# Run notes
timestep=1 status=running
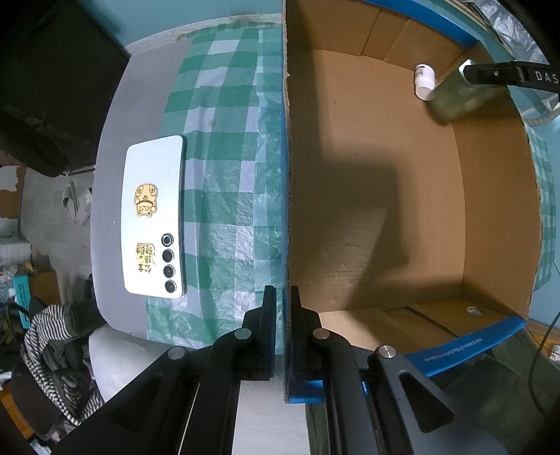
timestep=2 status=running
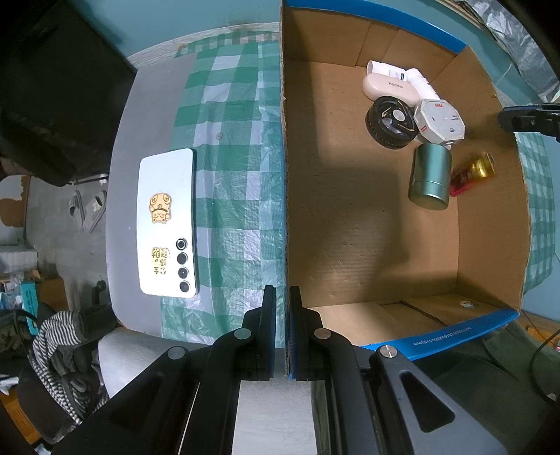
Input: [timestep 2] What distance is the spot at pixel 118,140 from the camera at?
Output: ~21.2 centimetres
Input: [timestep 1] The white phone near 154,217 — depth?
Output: ~18.0 centimetres
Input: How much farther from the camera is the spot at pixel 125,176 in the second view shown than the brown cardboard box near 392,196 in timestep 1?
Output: 2.8 centimetres
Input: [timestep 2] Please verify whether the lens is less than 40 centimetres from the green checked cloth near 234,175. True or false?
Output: true
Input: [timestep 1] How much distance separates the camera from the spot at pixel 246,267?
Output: ~18.5 centimetres
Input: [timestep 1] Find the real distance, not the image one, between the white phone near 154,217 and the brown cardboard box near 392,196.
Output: ~22.8 centimetres
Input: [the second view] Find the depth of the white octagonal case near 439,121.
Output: ~15.2 centimetres
